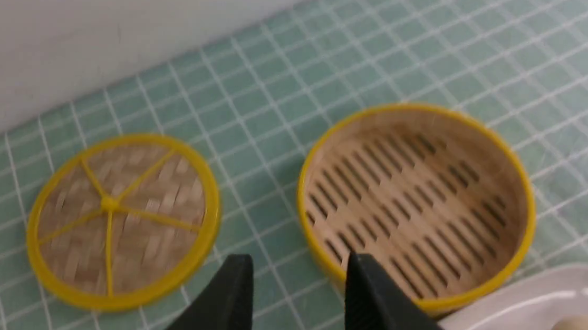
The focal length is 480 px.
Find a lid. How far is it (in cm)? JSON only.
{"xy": [121, 220], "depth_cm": 52.5}
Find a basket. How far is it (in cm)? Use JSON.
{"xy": [513, 178], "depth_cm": 46.5}
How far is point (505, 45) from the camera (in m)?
0.615
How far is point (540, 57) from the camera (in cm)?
59.8
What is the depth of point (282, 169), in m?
0.568
